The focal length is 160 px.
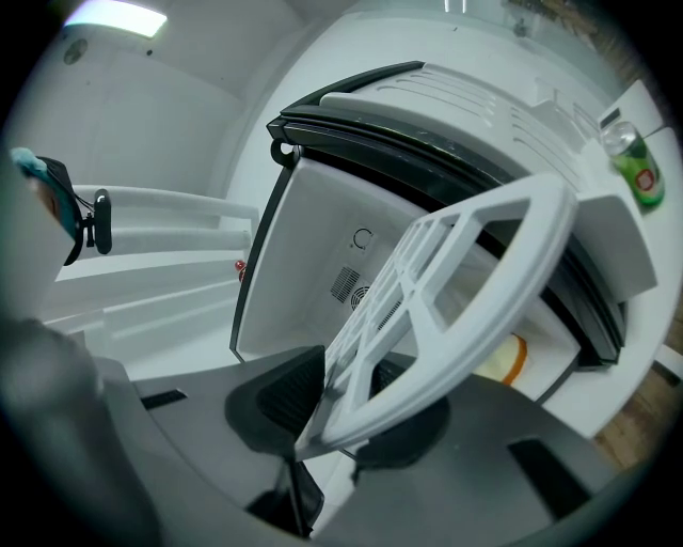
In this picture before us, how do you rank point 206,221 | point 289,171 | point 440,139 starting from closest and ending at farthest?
point 440,139, point 289,171, point 206,221

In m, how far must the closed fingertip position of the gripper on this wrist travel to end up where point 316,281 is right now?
0.209

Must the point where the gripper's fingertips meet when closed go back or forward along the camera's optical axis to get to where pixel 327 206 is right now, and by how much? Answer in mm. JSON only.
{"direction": "forward", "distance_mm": 120}

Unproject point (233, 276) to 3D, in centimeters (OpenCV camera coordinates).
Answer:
(-80.8, 5.7, 105.2)

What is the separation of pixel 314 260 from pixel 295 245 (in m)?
0.052

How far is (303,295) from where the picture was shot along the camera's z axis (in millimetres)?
307

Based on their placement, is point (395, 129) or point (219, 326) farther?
point (219, 326)

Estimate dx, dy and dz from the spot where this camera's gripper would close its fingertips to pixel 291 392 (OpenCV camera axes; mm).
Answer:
(-19, 11, -38)

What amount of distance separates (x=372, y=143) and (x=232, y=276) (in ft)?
4.161

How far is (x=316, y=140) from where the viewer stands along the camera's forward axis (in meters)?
0.126

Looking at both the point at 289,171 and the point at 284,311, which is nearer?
the point at 289,171

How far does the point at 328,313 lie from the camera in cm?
31.9

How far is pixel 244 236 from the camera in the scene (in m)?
0.961

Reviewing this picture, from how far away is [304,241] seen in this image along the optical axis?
0.240m

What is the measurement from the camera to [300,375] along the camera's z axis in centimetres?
7.6

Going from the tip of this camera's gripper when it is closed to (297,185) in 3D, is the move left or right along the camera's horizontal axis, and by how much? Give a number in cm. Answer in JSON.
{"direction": "left", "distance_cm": 5.0}

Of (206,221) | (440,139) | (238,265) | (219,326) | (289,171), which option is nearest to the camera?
(440,139)

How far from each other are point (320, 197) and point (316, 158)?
2.19 inches

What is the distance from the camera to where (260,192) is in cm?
95.8

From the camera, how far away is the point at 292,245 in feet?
0.754

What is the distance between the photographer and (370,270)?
27.4 cm

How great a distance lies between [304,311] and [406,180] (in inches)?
11.99

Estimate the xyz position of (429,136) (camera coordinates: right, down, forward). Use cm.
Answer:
(6.0, -9.2, 8.6)

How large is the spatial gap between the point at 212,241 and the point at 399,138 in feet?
3.486

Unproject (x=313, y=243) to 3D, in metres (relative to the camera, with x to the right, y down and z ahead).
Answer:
(-0.047, -0.040, 0.252)

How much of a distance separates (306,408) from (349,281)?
22.3cm

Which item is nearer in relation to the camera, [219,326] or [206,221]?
[219,326]
